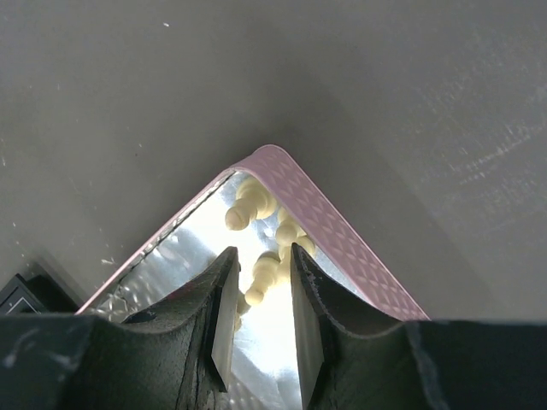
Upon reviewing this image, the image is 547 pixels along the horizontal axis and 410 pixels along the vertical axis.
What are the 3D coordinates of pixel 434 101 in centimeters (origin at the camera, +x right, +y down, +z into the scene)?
(7.7, -5.1, 15.9)

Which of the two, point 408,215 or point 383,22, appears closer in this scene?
point 383,22

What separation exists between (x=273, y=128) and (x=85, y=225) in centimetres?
16.2

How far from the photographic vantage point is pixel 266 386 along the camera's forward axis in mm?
245

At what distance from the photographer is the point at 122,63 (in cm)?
19.6

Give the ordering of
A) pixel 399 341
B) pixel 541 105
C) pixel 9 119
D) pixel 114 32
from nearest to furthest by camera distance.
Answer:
pixel 399 341 → pixel 541 105 → pixel 114 32 → pixel 9 119

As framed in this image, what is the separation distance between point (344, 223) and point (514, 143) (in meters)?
0.089

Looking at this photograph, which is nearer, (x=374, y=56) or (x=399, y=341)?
(x=399, y=341)

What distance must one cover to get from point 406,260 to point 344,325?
0.438 feet

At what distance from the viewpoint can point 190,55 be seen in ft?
0.603

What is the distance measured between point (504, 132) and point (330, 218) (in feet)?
0.298

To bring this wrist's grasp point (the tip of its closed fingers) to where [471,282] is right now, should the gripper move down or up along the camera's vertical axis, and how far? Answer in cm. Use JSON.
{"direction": "down", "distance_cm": 2.1}

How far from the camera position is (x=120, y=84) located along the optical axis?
20.1 centimetres

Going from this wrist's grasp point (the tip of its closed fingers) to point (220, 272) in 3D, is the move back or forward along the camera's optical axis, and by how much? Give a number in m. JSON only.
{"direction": "back", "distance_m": 0.040}

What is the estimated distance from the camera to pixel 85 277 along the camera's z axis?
0.860ft

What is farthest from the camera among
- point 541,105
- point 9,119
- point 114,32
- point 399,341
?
point 9,119

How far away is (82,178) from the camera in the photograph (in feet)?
0.759

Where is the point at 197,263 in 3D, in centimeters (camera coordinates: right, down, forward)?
(-5.1, 3.7, 22.4)

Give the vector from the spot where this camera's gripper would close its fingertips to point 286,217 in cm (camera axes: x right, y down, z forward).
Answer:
(1.1, -1.5, 2.7)

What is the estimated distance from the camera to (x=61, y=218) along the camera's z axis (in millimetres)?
249

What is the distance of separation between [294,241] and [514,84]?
0.409 ft

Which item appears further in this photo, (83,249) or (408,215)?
(83,249)

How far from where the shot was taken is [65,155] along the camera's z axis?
229 mm

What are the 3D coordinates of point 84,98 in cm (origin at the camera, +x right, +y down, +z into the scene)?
(-12.0, -6.9, 21.1)

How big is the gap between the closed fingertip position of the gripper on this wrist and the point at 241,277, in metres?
0.075

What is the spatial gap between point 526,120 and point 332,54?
9.5cm

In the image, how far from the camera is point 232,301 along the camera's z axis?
0.118m
